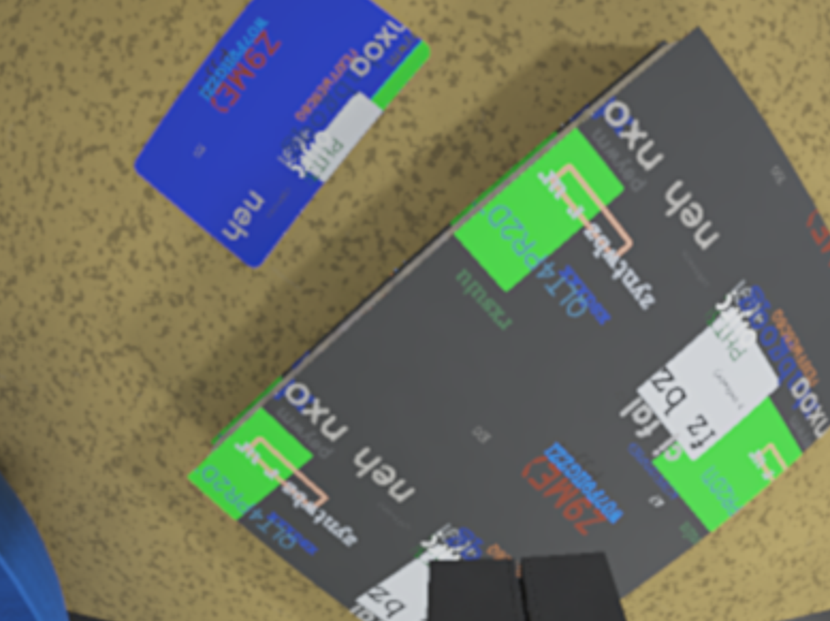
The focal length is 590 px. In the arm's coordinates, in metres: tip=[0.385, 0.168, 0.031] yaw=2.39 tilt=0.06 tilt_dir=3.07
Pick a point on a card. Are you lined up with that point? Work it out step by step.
Card: at (278, 105)
Going straight down, the gripper lands at: (476, 396)
Gap right in the image ~ -0.057 m
Gap up in the image ~ 0.083 m
Image right, in the arm's axes = (cos(yaw), sin(yaw)) = (cos(2.39), sin(2.39)) = (-0.731, 0.683)
Image up, in the arm's axes = (-sin(yaw), cos(yaw)) = (-0.683, -0.731)
Move = gap right * image right + gap up * image up = -0.057 * (-0.731, 0.683) + 0.083 * (-0.683, -0.731) = (-0.015, -0.100) m
Goal = tip + move = (0.385, 0.168) + (-0.015, -0.100) = (0.370, 0.068) m
Length of the move = sqrt((-0.015)**2 + (-0.100)**2) = 0.101 m
Lined up (within 0.02 m)? 0.101 >= 0.02, so no
